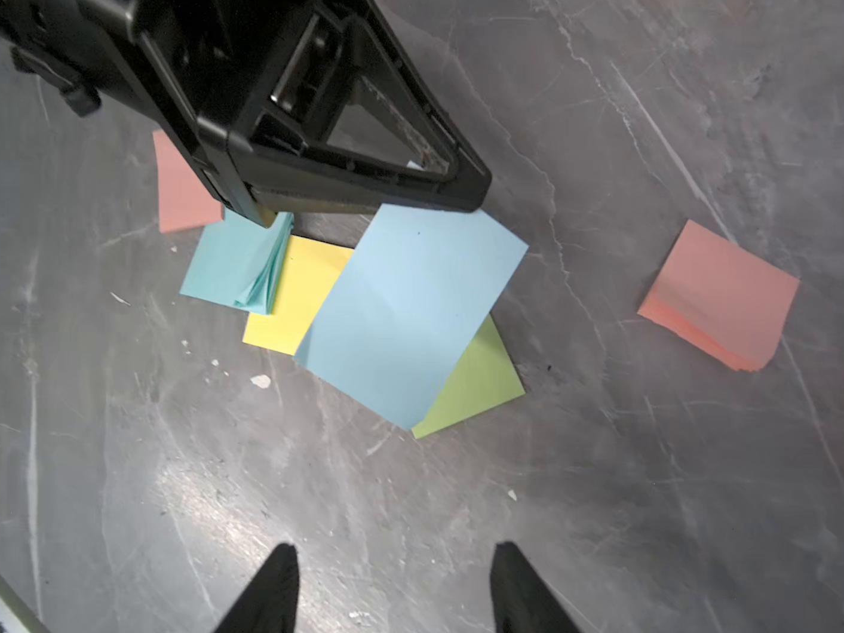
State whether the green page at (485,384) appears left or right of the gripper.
Going by the photo, right.
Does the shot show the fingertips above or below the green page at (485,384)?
In the shot, the fingertips are below the green page at (485,384).
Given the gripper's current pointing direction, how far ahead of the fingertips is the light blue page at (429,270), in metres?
0.071 metres forward.
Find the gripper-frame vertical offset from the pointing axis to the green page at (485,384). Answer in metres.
You'd move 0.054 metres down.
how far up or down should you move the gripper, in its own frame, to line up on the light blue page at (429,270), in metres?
The gripper should go 0.045 metres up.
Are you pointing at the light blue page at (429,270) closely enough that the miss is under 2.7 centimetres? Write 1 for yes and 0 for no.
0
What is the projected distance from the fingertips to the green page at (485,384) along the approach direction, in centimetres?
15.8 centimetres along the approach axis.
